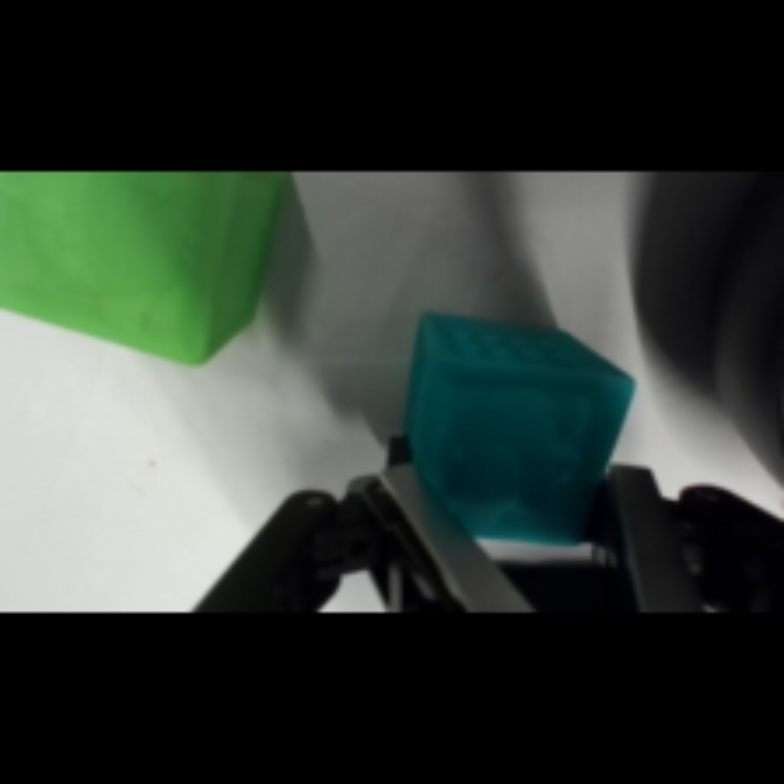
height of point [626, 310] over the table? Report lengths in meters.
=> around 0.000 metres
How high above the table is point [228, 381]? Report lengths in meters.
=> around 0.000 metres
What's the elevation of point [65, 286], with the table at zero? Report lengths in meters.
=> around 0.051 metres
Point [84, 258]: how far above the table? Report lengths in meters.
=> around 0.051 metres
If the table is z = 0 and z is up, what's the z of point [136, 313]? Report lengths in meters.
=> around 0.051 metres
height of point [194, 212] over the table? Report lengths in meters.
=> around 0.050 metres
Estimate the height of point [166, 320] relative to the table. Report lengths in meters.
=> around 0.050 metres
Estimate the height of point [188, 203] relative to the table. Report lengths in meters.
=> around 0.050 metres
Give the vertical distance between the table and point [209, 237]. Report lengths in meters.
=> around 0.049 metres
